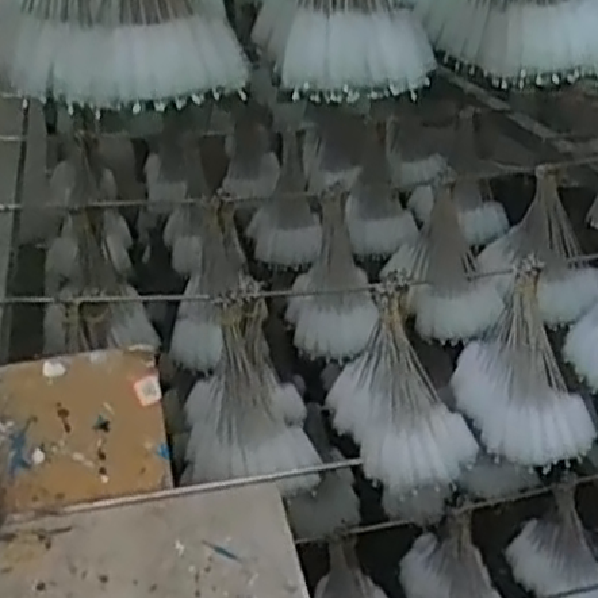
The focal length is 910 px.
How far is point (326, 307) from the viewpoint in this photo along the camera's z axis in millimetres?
1083

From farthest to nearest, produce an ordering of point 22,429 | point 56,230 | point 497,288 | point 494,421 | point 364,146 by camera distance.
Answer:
point 364,146 > point 56,230 > point 497,288 > point 494,421 > point 22,429

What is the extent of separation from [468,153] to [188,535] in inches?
37.01

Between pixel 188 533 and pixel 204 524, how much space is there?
13mm

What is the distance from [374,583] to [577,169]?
0.60 m

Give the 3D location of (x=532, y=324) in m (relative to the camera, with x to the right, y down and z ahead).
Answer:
(0.224, 0.024, 0.866)

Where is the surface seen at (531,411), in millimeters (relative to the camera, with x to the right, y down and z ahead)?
(235, 114, 914)

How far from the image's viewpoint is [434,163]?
1.47m

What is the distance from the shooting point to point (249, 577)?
59.3cm

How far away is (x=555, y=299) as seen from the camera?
3.724 feet

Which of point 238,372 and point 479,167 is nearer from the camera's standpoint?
point 238,372

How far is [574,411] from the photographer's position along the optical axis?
922 millimetres

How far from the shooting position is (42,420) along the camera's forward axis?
63.1 centimetres

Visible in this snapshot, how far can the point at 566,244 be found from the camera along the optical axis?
3.726 ft

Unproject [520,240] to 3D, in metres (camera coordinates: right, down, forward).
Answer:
(0.296, -0.079, 1.204)

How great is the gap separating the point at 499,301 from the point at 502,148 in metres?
0.34

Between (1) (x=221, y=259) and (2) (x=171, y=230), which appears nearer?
(1) (x=221, y=259)

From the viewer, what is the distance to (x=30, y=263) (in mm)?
1238

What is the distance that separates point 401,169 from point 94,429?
980mm

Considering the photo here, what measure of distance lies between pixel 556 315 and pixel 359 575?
0.42 meters

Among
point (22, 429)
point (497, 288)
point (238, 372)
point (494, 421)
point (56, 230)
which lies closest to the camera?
point (22, 429)

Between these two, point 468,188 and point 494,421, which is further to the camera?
point 468,188

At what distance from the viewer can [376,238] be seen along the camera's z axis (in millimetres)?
1294
